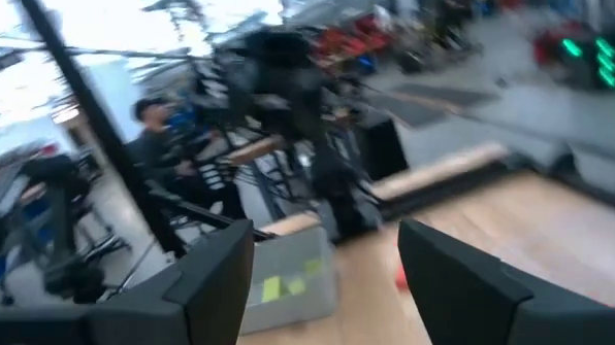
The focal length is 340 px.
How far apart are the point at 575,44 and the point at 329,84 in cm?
369.2

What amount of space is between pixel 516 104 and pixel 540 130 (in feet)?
2.663

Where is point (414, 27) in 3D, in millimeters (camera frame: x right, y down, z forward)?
(1762, -2401, 5519)

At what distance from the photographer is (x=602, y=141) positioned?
2231mm

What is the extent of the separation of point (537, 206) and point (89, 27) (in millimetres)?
4576

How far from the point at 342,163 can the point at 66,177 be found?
0.594 meters

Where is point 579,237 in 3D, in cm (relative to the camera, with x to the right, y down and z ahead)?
(37.6, 9.0, 46.4)

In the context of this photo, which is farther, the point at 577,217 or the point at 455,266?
the point at 577,217

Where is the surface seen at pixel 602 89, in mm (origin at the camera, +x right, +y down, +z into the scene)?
(2560, -725, 2924)

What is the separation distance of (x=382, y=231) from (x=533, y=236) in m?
0.250

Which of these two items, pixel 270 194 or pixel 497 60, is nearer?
pixel 270 194

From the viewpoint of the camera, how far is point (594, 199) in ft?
1.698

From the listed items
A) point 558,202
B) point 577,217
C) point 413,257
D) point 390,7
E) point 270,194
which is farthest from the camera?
point 390,7

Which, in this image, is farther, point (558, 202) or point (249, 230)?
point (558, 202)

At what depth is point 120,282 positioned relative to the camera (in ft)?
9.335

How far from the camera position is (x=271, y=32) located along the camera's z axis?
1.201ft

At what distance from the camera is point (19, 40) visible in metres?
3.020

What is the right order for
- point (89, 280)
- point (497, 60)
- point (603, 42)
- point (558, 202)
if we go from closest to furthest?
point (558, 202), point (89, 280), point (603, 42), point (497, 60)

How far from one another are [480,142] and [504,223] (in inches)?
103.67

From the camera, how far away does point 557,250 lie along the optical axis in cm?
45.7

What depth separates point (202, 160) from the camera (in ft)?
6.720

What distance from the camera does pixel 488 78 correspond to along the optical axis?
14.419 ft

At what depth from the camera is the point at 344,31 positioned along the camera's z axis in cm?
542.6
